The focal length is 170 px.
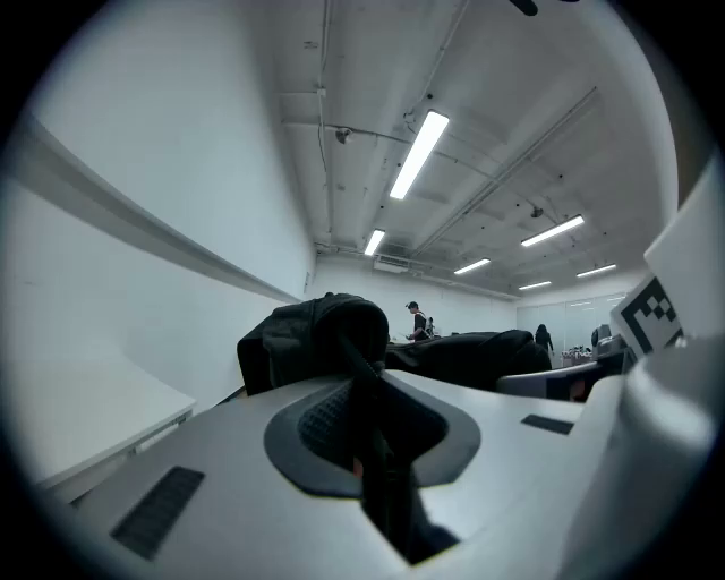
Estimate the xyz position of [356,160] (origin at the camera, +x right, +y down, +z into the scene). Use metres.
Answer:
(-0.090, -1.816, 2.096)

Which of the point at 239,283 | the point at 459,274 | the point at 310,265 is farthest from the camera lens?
the point at 459,274

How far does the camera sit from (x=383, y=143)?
5.677 ft

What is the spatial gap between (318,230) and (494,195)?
3.59 m

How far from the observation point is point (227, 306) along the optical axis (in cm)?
140.0

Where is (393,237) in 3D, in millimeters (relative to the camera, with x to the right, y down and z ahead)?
(780, -1278, 4162)

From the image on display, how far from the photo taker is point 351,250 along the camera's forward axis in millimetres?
4522

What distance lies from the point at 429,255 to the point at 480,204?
246.6cm

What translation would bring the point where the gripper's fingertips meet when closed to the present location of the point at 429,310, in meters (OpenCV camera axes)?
(2.098, 0.667, 5.011)

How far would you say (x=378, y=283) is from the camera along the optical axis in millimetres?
5060

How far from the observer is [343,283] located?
4898mm

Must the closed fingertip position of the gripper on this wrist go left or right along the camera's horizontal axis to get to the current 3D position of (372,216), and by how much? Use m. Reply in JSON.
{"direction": "right", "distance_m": 0.184}

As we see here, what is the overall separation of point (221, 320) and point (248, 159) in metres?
1.46

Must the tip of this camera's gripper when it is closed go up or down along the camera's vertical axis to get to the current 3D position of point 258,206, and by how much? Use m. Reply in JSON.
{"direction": "up", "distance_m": 0.874}

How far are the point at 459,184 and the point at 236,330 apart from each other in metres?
3.64

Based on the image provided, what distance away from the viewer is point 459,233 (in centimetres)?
370.9

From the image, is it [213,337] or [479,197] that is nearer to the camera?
[213,337]

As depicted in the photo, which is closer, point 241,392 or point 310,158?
point 241,392

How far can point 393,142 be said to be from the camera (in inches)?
64.50

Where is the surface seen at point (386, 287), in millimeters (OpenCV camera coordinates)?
(726, -25, 5078)

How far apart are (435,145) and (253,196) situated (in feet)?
5.86

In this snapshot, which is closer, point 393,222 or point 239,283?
point 239,283

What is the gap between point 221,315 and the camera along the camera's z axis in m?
1.32

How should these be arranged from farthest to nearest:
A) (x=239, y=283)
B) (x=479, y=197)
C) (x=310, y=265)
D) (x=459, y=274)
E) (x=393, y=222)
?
(x=459, y=274)
(x=310, y=265)
(x=393, y=222)
(x=479, y=197)
(x=239, y=283)

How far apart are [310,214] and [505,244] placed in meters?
4.75

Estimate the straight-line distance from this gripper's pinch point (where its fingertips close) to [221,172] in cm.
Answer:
150.7

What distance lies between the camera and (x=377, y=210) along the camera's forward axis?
3234 mm
